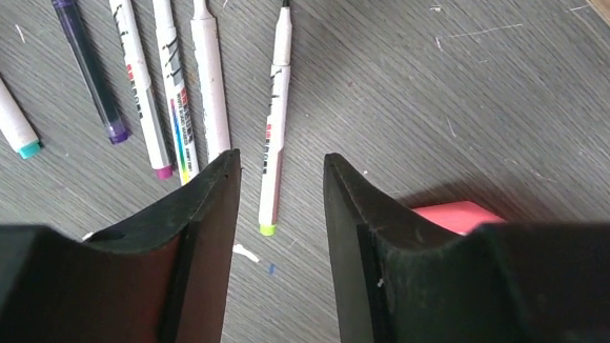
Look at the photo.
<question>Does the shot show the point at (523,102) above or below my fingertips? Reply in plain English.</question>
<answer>The point at (523,102) appears above the fingertips in the shot.</answer>
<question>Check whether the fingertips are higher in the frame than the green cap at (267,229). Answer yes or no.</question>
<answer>Yes.</answer>
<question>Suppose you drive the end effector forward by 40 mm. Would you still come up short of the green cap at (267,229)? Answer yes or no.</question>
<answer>No</answer>
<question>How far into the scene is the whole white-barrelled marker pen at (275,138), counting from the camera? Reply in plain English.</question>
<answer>223 mm or so.</answer>
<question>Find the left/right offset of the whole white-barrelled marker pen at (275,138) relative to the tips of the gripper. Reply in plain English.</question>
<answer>Estimate: 4 mm to the left.</answer>
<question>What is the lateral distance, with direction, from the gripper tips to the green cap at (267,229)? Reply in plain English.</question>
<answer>Roughly 9 mm to the left for the green cap at (267,229).</answer>
